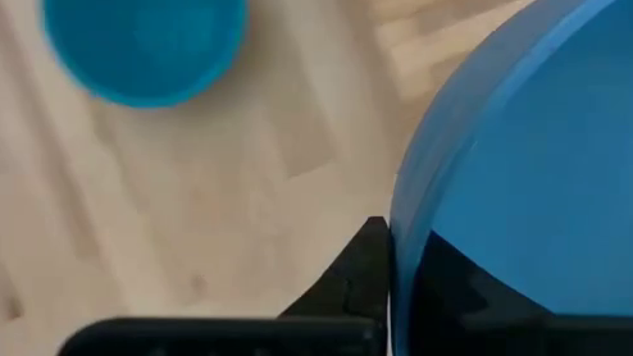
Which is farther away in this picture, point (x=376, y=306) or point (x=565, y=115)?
Point (x=565, y=115).
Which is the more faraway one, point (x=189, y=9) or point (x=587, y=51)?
Point (x=189, y=9).
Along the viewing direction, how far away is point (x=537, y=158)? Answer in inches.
4.4 inches.
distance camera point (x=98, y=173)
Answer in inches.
15.1 inches.
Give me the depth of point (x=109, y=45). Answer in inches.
13.7 inches.
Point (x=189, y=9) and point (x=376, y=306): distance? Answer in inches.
14.2 inches.
